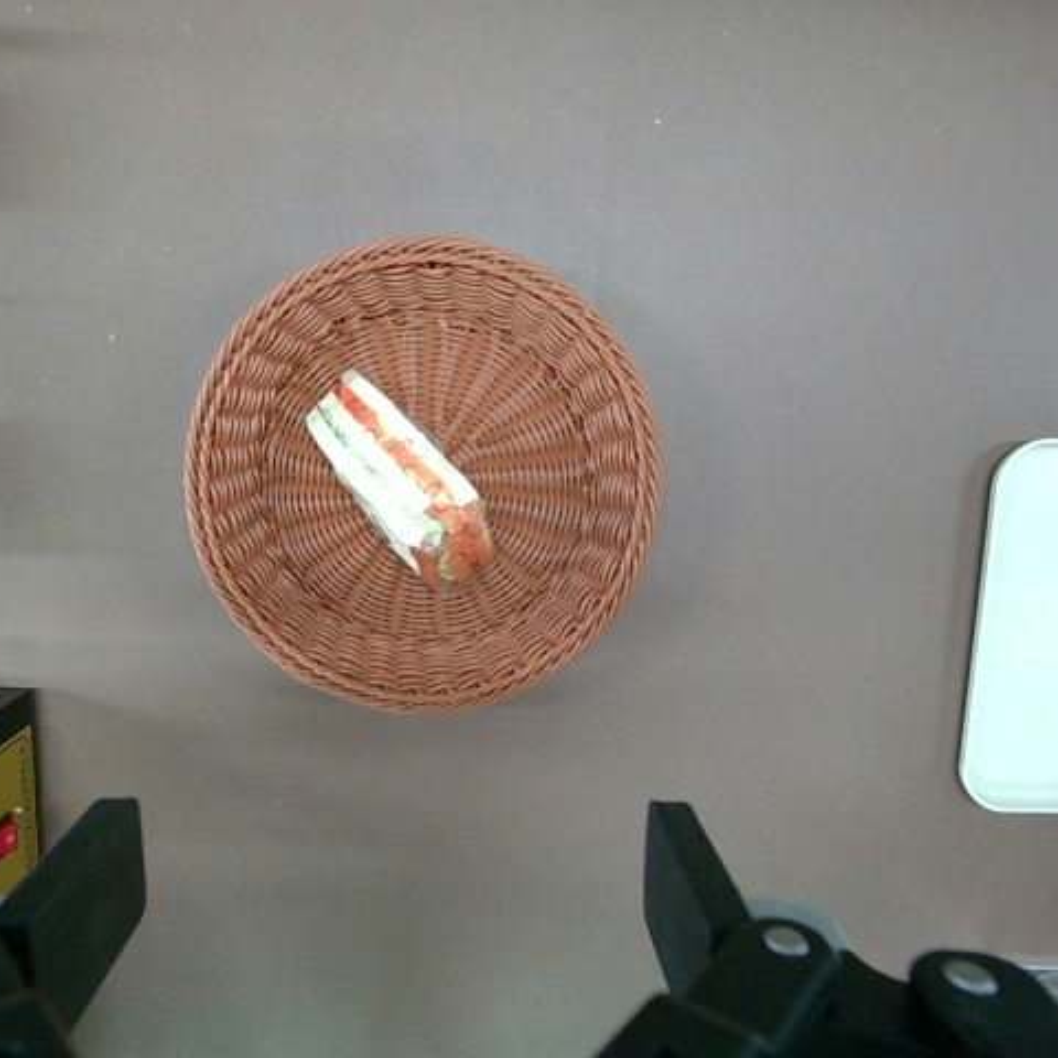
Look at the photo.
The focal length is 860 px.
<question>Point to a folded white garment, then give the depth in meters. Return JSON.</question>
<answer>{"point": null, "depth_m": null}</answer>
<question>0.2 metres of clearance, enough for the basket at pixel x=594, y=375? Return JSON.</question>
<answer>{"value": false}</answer>
